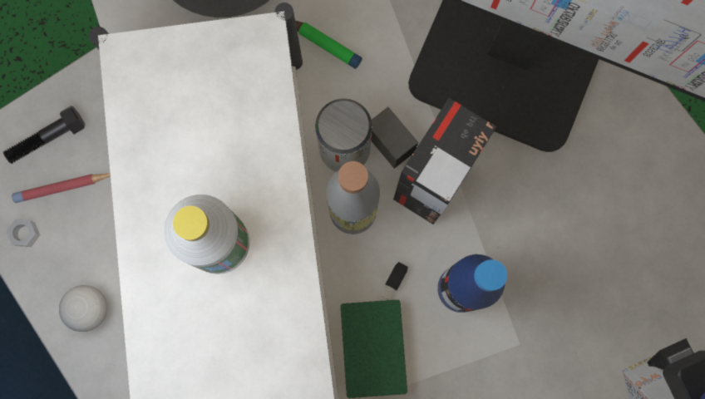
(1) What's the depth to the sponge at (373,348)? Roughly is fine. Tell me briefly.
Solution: Around 981mm.
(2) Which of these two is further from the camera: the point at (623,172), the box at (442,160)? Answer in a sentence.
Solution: That's the point at (623,172).
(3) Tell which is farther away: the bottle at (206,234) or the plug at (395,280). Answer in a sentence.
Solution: The plug sits farther back.
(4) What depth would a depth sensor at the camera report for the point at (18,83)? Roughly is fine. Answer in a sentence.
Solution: That's 1816mm.
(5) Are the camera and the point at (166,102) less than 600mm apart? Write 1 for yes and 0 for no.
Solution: 0
